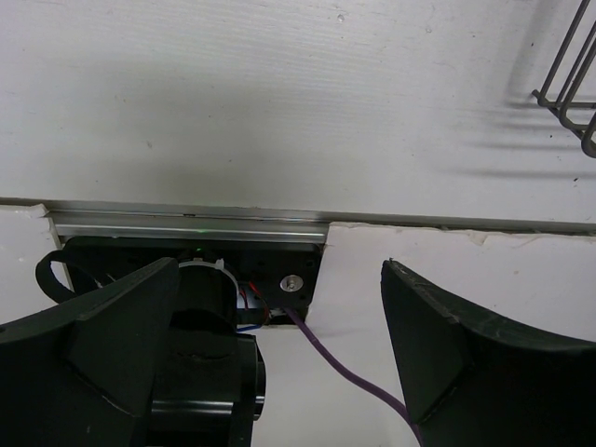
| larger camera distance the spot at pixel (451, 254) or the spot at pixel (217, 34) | The spot at pixel (451, 254). |
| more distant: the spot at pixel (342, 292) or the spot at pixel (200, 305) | The spot at pixel (342, 292). |
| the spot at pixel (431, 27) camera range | 21.4cm. |
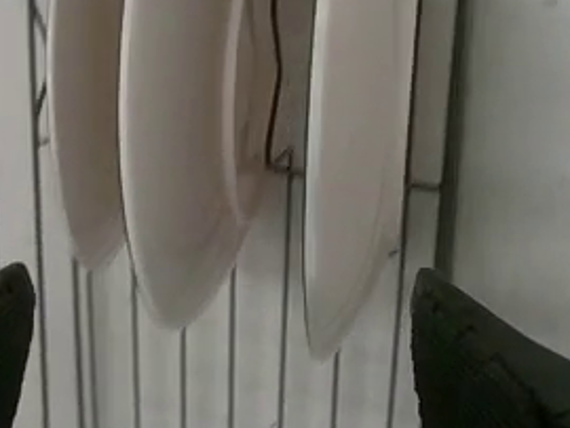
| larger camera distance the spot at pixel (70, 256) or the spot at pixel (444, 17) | The spot at pixel (70, 256). |
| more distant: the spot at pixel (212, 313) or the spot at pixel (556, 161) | The spot at pixel (212, 313). |
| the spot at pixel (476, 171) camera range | 40.4cm. |
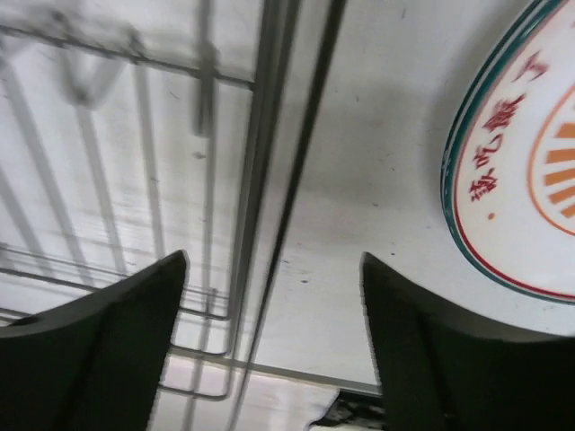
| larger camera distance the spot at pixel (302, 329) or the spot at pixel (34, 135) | The spot at pixel (302, 329). |
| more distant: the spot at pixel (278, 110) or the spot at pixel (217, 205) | The spot at pixel (217, 205). |
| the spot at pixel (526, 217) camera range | 17.9cm. |
